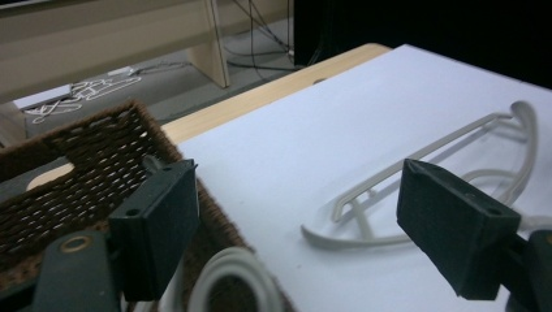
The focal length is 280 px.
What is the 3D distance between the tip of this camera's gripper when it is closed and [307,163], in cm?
28.7

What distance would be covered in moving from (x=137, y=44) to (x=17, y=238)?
137.5 centimetres

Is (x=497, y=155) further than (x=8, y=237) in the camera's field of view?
Yes

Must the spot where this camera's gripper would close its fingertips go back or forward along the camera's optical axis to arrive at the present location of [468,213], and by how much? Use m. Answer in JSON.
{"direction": "back", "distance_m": 0.043}

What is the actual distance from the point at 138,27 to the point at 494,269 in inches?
65.10

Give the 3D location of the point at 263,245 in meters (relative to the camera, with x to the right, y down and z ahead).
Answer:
(-0.014, 0.097, 0.309)

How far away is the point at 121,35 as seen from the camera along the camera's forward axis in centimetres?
136.7

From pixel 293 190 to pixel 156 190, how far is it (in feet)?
0.959

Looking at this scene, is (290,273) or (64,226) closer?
(290,273)

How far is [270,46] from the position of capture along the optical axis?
202.6cm

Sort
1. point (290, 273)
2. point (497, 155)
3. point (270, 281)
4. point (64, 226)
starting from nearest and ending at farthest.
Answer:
1. point (270, 281)
2. point (290, 273)
3. point (64, 226)
4. point (497, 155)

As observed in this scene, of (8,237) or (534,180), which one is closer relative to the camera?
(8,237)

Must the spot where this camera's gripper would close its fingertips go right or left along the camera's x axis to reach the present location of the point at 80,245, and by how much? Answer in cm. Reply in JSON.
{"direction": "left", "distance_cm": 5.2}

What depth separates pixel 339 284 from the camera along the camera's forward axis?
274 mm

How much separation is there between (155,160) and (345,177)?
241mm

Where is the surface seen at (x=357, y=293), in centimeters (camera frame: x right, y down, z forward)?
(7.7, 13.0, 26.6)

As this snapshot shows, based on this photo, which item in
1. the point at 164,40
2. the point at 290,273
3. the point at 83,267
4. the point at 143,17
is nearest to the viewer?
the point at 83,267

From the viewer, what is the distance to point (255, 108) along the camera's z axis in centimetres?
53.7

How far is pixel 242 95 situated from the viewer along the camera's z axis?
22.80 inches

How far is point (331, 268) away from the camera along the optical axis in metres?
0.286

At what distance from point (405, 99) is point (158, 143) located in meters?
0.418

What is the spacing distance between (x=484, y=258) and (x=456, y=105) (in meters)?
0.495

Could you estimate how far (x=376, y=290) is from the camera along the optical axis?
26.8cm

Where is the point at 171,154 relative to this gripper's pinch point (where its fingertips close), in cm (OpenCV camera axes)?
(-10.4, -1.0, 14.1)

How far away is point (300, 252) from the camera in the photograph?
0.300m

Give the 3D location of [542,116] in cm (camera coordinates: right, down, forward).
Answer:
(41.8, -6.3, 44.1)

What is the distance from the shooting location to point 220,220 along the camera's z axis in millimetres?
194
